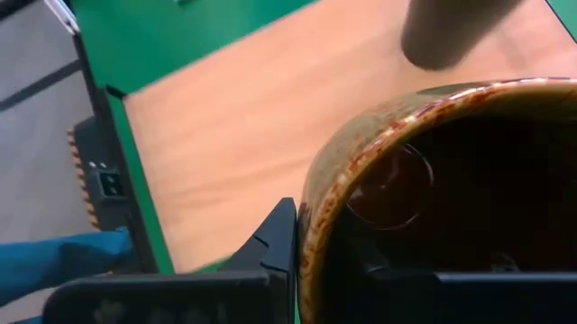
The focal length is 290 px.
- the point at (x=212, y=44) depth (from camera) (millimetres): 472
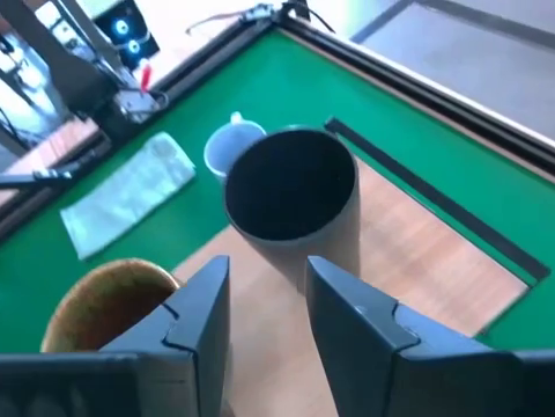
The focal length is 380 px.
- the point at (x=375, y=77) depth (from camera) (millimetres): 605
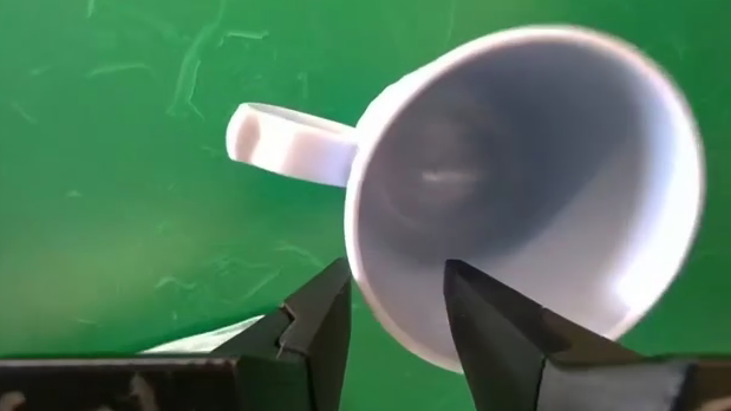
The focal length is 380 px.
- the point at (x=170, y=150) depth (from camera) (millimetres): 172
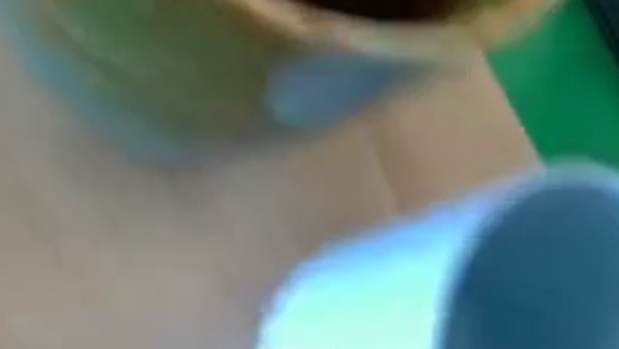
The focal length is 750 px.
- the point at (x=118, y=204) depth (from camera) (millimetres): 202
